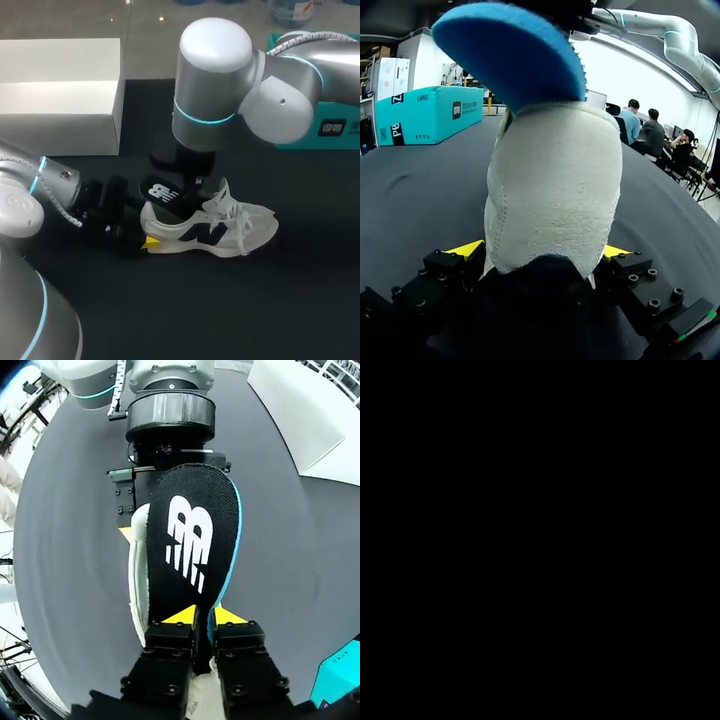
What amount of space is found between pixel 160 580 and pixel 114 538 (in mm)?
145

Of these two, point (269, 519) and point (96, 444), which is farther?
point (96, 444)

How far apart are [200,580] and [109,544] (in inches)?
6.96

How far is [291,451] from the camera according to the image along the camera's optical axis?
9.03 inches

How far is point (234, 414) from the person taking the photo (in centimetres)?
25.7

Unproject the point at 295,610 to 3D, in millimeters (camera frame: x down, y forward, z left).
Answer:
(115, 195, -181)

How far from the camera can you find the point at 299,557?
20.8cm

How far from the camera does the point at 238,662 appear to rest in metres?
0.06

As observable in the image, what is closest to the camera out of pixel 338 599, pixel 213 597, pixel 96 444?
pixel 213 597

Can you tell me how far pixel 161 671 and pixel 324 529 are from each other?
12.76 inches

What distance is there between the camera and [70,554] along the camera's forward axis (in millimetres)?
231

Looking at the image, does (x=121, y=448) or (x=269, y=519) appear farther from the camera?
(x=121, y=448)

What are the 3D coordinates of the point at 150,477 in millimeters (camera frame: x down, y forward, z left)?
(-97, 240, 49)

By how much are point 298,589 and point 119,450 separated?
39.1 centimetres

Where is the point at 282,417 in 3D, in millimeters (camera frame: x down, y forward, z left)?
(-265, 217, -197)

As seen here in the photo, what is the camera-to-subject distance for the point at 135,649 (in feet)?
0.67

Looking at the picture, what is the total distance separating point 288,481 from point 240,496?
0.10 metres

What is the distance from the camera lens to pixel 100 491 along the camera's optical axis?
0.24 metres

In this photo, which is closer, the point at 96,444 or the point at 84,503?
the point at 84,503

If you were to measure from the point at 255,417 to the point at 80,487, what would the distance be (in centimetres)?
38.1

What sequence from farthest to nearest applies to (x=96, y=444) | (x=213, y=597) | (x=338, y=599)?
(x=96, y=444), (x=338, y=599), (x=213, y=597)

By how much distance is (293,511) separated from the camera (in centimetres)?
22.0

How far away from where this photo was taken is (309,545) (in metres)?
0.21
